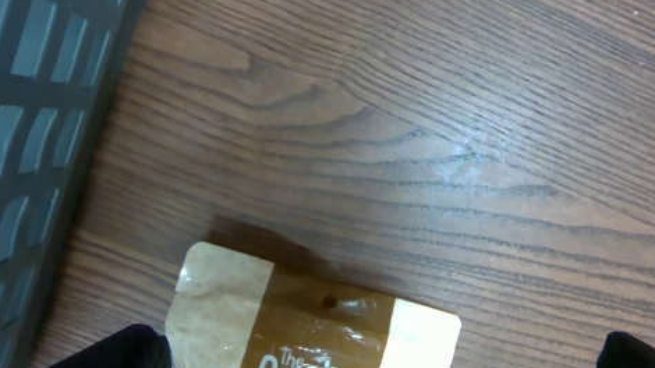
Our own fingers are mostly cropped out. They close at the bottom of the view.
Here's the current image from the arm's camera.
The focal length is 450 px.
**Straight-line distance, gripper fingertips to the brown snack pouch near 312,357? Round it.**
approximately 14 cm

